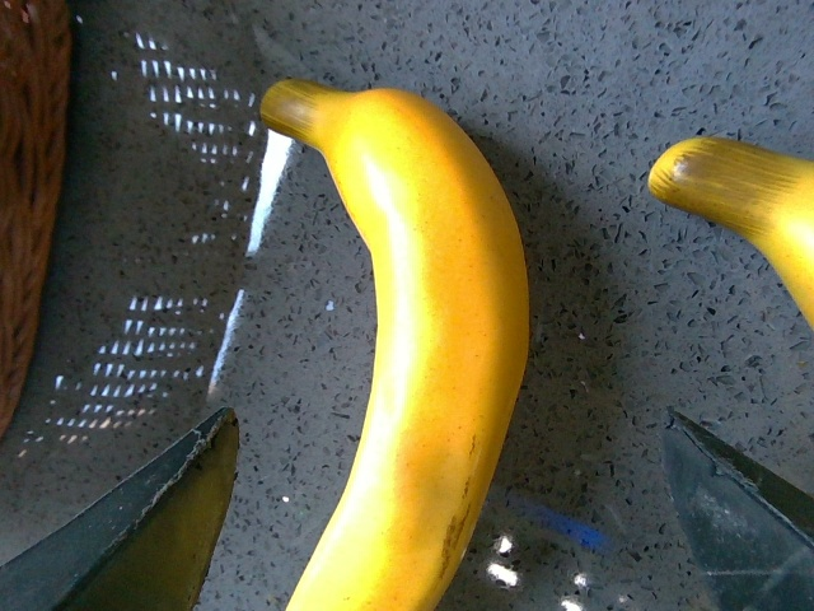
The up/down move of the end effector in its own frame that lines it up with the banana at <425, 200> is 3.5 cm up.
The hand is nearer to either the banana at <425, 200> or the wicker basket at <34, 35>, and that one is the banana.
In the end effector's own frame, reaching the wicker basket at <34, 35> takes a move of 12.6 cm to the left, 6.6 cm up and 10.5 cm forward.
